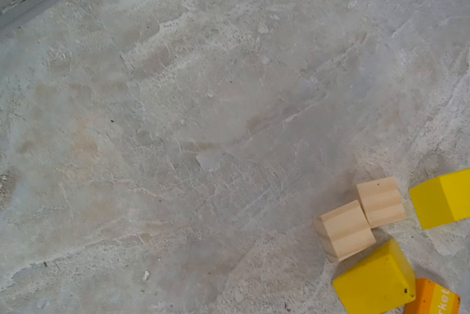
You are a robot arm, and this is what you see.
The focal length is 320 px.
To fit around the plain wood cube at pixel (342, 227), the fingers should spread 3.4 centimeters.
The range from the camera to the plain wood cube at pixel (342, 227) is 20.9 centimeters.
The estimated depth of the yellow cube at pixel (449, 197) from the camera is 21.1 centimeters.
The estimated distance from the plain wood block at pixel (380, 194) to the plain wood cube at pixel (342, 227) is 3.8 centimeters.
